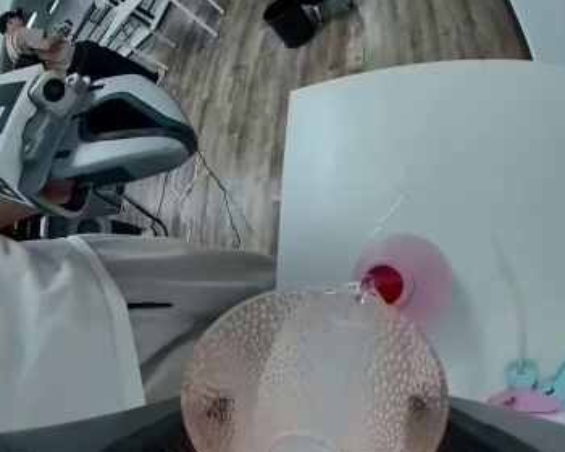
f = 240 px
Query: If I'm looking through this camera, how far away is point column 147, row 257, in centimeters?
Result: 35.1 centimeters
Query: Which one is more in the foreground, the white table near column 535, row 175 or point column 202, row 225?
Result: the white table near column 535, row 175
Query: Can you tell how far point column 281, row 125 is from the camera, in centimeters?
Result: 147.0 centimeters
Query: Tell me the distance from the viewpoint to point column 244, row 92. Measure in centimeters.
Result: 171.2 centimeters
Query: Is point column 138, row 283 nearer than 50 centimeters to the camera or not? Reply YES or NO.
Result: YES
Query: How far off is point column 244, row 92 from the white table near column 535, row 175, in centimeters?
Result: 183.8 centimeters
